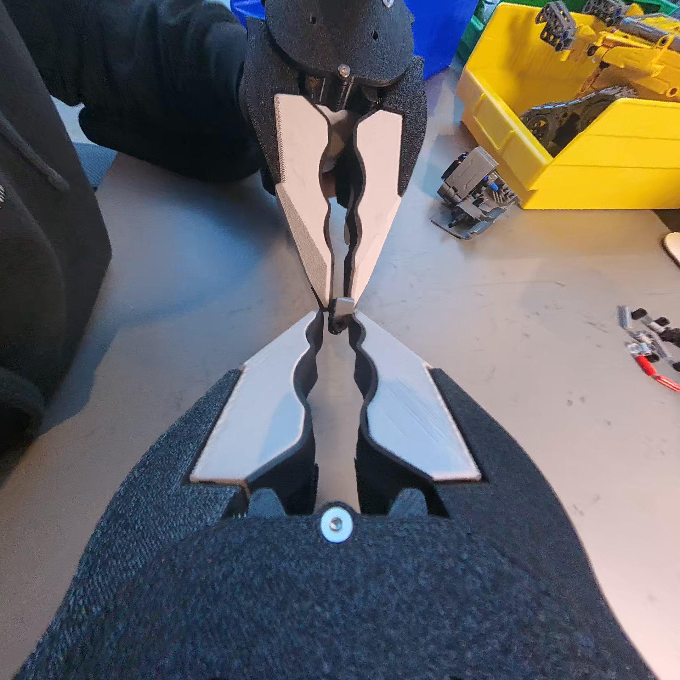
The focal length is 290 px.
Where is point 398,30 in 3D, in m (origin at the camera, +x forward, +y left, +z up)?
(0.141, -0.029, 0.153)

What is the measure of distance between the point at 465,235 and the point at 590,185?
14.2 centimetres

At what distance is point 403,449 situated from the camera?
0.069 metres

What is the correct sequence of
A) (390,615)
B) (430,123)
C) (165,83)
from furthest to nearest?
(430,123), (165,83), (390,615)

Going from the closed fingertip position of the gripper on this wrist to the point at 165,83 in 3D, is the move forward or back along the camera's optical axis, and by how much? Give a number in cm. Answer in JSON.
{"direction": "forward", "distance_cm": 7.6}

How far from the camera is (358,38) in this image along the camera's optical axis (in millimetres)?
136

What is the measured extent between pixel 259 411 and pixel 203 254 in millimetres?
188

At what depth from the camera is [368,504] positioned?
15.4 centimetres

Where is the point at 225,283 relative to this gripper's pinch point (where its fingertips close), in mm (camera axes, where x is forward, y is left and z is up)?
(60, 86, 28)

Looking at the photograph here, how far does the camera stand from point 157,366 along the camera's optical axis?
176mm

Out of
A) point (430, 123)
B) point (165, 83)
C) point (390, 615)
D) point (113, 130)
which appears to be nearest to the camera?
point (390, 615)

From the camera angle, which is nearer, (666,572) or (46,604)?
(46,604)

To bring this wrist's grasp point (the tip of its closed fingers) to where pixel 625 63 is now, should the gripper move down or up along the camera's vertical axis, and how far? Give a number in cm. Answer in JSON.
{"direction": "up", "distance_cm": 23.8}

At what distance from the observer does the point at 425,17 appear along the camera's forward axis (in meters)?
0.332

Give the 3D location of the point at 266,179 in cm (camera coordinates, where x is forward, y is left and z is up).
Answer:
(19.9, 5.1, 11.2)

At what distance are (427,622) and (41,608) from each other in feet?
0.574

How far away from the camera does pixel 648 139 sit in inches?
9.50

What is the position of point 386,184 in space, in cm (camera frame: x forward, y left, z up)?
(14.7, -2.4, 8.0)

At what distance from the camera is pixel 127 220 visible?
230mm

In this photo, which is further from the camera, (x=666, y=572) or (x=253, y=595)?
(x=666, y=572)

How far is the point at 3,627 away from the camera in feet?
0.382

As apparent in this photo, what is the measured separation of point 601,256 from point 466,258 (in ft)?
0.480

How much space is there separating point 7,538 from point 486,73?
57.5 cm

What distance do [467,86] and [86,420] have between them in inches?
19.31

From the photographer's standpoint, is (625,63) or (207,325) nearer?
(207,325)

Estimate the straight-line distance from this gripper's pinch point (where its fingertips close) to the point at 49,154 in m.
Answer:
0.191

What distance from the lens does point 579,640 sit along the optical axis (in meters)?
0.039
